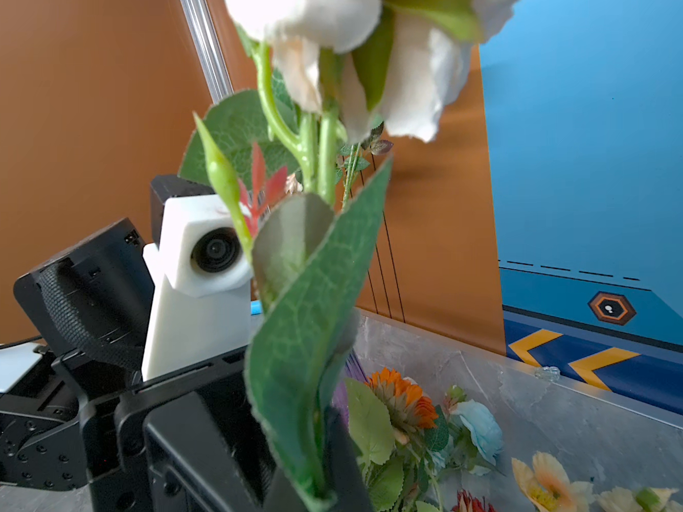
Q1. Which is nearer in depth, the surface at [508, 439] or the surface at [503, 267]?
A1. the surface at [508, 439]

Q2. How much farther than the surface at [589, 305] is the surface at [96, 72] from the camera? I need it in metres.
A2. 0.132 m

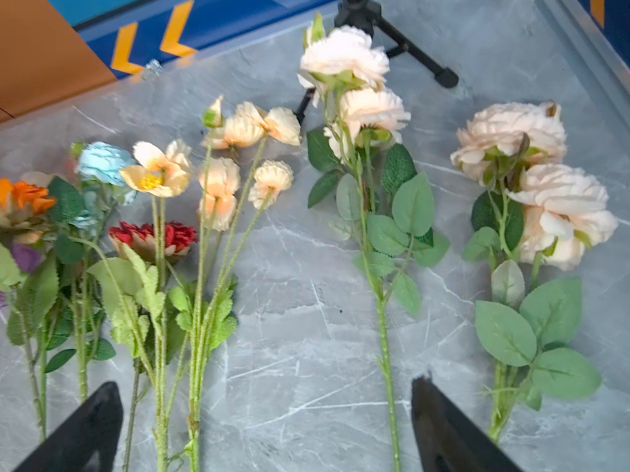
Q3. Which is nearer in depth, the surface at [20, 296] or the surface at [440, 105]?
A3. the surface at [20, 296]

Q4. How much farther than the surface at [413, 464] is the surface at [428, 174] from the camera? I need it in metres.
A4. 0.067 m

